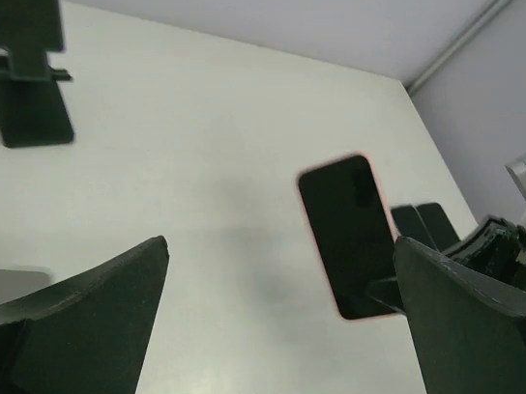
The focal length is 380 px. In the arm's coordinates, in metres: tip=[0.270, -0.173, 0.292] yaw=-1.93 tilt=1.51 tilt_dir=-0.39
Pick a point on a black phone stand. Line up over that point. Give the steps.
Black phone stand: pixel (18, 7)
Spot straight below the gripper: (147, 374)
Gap right in the picture ≈ -0.201 m
Gap up in the picture ≈ 0.283 m
Picture right, in the arm's axes = (cos(yaw), sin(yaw)) = (cos(-1.93), sin(-1.93)) = (-0.352, -0.936)
Picture up, in the arm's axes = (-sin(yaw), cos(yaw)) = (0.936, -0.352)
Move = gap right × picture right + gap up × picture up = -0.201 × (-0.352, -0.936) + 0.283 × (0.936, -0.352) = (0.336, 0.089) m
New position = tip + move = (0.270, -0.173) + (0.336, 0.089) = (0.606, -0.084) m
Length of the move = √(0.336² + 0.089²) = 0.348 m
Already lined up (within 0.02 m)? 0.348 ≥ 0.02, so no
